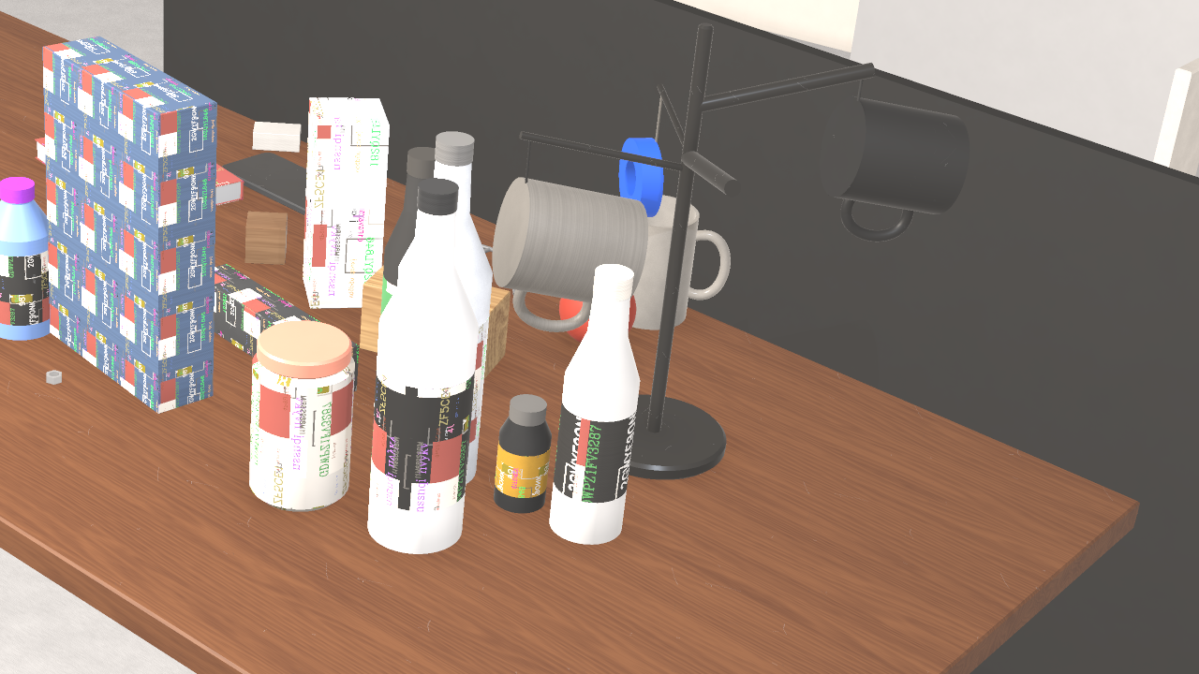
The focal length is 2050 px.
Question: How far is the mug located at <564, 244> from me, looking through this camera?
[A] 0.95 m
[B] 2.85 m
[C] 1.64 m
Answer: C

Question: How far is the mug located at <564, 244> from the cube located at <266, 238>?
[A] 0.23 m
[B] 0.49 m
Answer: B

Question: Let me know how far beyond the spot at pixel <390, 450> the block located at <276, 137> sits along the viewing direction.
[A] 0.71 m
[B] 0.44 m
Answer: A

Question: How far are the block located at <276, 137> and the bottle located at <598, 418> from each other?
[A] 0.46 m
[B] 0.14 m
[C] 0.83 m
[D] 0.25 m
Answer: C

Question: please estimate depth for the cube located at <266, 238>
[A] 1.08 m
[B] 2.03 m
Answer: B

